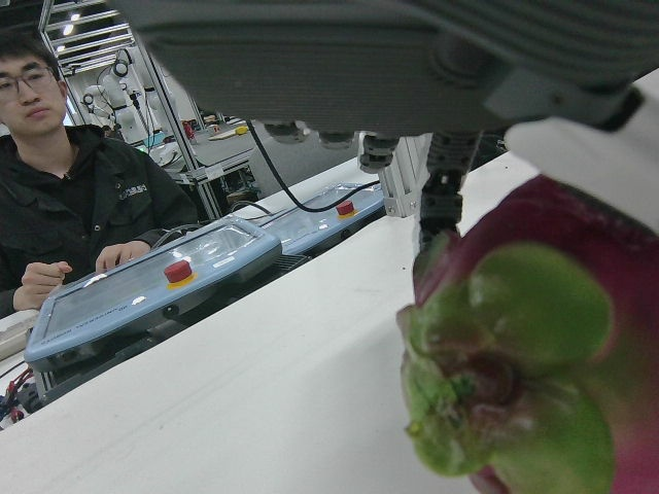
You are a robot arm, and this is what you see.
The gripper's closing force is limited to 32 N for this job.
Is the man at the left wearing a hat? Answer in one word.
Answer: No
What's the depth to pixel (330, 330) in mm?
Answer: about 381 millimeters
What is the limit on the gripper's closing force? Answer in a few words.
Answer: 32 N
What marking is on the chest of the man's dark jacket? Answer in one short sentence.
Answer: There is small, light-coloured lettering on the chest.
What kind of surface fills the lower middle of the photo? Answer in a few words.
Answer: A plain white tabletop
